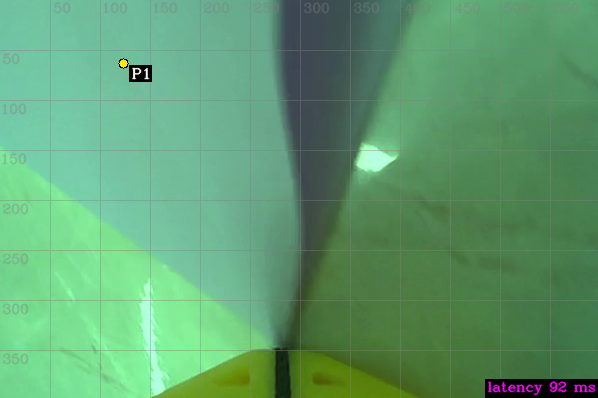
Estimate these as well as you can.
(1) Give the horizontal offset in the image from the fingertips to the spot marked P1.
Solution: 27 millimeters left.
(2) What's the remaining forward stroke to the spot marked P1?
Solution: 19 millimeters.
